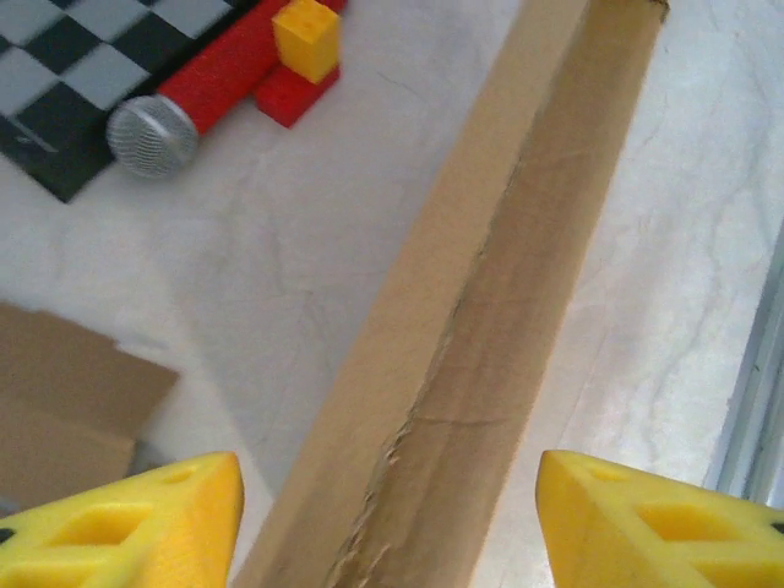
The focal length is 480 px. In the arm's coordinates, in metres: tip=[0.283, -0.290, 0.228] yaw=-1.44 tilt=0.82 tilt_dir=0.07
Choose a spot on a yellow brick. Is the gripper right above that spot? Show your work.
Yellow brick: pixel (306, 27)
Spot straight below the gripper: (365, 479)
Error right in the image ≈ -0.043 m
Error up in the image ≈ 0.279 m
Image right, in the arm's axes = (cos(yaw), sin(yaw)) = (cos(-1.44), sin(-1.44)) = (0.130, -0.991)
Image up, in the arm's axes = (-sin(yaw), cos(yaw)) = (0.991, 0.130)
Move = error right × image right + error up × image up = -0.043 × (0.130, -0.991) + 0.279 × (0.991, 0.130) = (0.271, 0.079) m
Goal = tip + move = (0.283, -0.290) + (0.271, 0.079) = (0.554, -0.211) m
Length of the move = √(0.271² + 0.079²) = 0.282 m
Lined up (within 0.02 m)? 0.282 ≥ 0.02, so no
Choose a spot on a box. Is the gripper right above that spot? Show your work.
Box: pixel (77, 397)
Spot straight below the gripper: (365, 479)
Error right in the image ≈ -0.166 m
Error up in the image ≈ 0.044 m
Image right, in the arm's axes = (cos(yaw), sin(yaw)) = (cos(-1.44), sin(-1.44)) = (0.130, -0.991)
Image up, in the arm's axes = (-sin(yaw), cos(yaw)) = (0.991, 0.130)
Move = error right × image right + error up × image up = -0.166 × (0.130, -0.991) + 0.044 × (0.991, 0.130) = (0.022, 0.170) m
Goal = tip + move = (0.283, -0.290) + (0.022, 0.170) = (0.305, -0.120) m
Length of the move = √(0.022² + 0.170²) = 0.171 m
Lined up (within 0.02 m)? 0.171 ≥ 0.02, so no
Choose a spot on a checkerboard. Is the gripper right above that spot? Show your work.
Checkerboard: pixel (75, 55)
Spot straight below the gripper: (365, 479)
Error right in the image ≈ -0.198 m
Error up in the image ≈ 0.265 m
Image right, in the arm's axes = (cos(yaw), sin(yaw)) = (cos(-1.44), sin(-1.44)) = (0.130, -0.991)
Image up, in the arm's axes = (-sin(yaw), cos(yaw)) = (0.991, 0.130)
Move = error right × image right + error up × image up = -0.198 × (0.130, -0.991) + 0.265 × (0.991, 0.130) = (0.237, 0.231) m
Goal = tip + move = (0.283, -0.290) + (0.237, 0.231) = (0.520, -0.059) m
Length of the move = √(0.237² + 0.231²) = 0.331 m
Lined up (within 0.02 m)? 0.331 ≥ 0.02, so no
